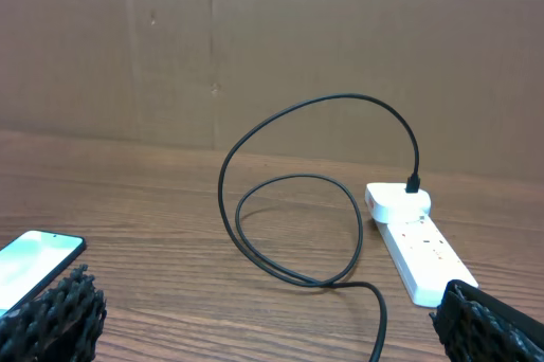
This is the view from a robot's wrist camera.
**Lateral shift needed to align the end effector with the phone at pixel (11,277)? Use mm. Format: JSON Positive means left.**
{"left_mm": 252}

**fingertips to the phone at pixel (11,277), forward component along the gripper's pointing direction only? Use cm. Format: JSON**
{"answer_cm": 17.8}

